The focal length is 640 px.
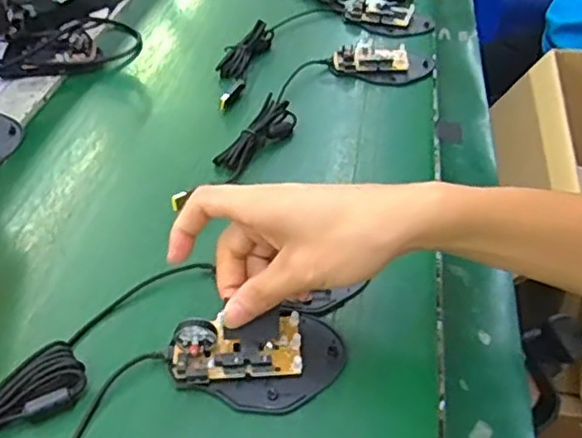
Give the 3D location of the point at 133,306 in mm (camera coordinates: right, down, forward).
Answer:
(-109, 61, 449)

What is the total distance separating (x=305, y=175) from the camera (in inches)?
22.14

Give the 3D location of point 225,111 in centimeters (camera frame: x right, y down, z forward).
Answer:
(-6.5, -10.6, 63.1)

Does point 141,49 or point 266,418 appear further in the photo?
point 141,49

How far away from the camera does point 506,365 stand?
39.9 cm

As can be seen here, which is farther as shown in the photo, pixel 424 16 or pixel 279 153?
pixel 424 16

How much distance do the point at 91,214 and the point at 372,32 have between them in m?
0.41

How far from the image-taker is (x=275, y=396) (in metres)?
0.39

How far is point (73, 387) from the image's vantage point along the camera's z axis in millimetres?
386

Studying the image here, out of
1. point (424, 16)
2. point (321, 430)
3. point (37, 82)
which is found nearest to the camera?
point (321, 430)

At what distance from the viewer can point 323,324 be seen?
0.43 metres

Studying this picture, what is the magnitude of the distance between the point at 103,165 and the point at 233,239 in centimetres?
22.5

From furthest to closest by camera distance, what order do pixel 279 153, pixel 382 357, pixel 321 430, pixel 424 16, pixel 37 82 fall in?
pixel 424 16 → pixel 37 82 → pixel 279 153 → pixel 382 357 → pixel 321 430

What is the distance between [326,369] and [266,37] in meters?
0.45

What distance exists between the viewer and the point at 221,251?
0.41 metres

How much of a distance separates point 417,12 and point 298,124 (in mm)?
278

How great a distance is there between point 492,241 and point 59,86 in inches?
20.22

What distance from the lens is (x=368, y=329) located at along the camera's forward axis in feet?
1.41

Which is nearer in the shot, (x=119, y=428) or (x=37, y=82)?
(x=119, y=428)

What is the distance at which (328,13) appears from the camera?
799 mm

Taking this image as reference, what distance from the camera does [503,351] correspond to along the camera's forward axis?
40.7 centimetres

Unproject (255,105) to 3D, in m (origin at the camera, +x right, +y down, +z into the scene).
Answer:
(-0.036, -0.115, 0.649)

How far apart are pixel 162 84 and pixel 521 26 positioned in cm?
150.4
